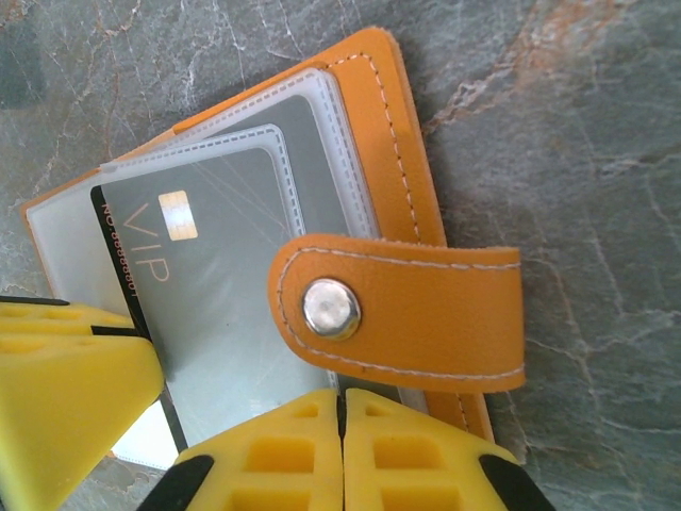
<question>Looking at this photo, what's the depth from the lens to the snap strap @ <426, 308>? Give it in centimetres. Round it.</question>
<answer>About 6 cm</answer>
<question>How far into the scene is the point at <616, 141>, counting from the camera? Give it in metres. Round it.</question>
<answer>About 0.06 m</answer>
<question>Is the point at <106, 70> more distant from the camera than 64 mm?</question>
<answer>Yes</answer>
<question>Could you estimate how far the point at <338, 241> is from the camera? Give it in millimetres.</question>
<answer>About 63 mm</answer>
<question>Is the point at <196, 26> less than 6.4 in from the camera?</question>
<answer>Yes</answer>
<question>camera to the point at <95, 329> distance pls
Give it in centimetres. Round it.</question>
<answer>About 11 cm</answer>
